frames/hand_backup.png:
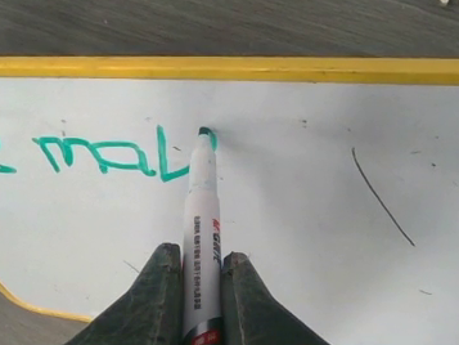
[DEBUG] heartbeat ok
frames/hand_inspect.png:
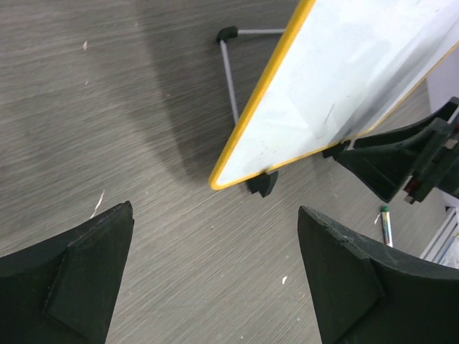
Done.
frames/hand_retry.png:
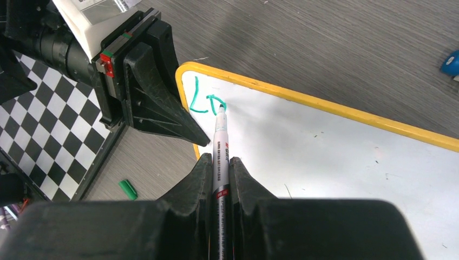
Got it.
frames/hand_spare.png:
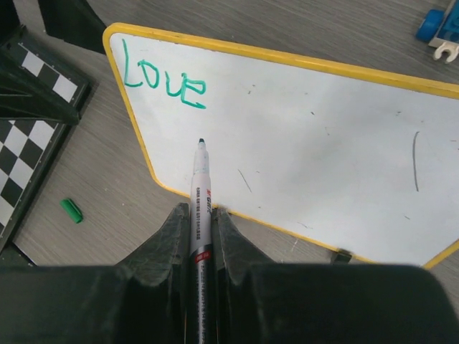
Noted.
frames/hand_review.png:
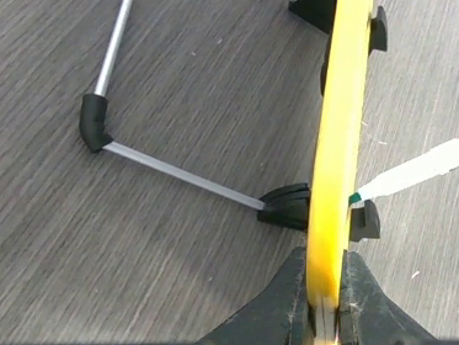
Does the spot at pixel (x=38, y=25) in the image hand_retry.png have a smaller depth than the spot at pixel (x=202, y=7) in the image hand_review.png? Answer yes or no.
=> Yes
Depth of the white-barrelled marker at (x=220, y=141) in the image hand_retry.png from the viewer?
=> 148 millimeters
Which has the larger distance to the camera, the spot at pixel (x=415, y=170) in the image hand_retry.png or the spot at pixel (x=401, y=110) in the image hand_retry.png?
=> The spot at pixel (x=401, y=110) in the image hand_retry.png
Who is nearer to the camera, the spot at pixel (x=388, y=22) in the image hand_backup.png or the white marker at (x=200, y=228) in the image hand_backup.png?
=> The white marker at (x=200, y=228) in the image hand_backup.png
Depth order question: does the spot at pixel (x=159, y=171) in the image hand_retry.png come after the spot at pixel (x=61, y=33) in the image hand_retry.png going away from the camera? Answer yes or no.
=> Yes
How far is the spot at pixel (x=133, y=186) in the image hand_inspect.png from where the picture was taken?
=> 257 millimeters
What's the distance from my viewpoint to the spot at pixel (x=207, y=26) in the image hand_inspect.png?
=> 302 millimeters
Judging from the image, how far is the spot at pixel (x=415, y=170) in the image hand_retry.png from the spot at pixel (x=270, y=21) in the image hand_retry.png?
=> 258 millimeters
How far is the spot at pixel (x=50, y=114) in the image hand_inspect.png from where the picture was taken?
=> 218 millimeters
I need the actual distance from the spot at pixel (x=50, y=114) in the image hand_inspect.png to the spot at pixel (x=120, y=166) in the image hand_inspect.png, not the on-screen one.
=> 63 millimeters
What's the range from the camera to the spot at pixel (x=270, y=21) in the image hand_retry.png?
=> 329 millimeters
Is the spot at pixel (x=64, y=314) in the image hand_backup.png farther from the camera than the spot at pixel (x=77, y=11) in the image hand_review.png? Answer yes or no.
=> Yes
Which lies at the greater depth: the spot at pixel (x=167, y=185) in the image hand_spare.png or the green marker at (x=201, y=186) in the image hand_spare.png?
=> The spot at pixel (x=167, y=185) in the image hand_spare.png
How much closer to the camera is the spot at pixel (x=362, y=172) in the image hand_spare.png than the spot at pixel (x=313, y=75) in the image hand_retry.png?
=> 73 millimeters
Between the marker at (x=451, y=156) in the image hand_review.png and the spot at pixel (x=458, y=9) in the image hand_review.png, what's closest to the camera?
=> The marker at (x=451, y=156) in the image hand_review.png
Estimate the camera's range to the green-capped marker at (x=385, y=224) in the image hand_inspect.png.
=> 525 millimeters
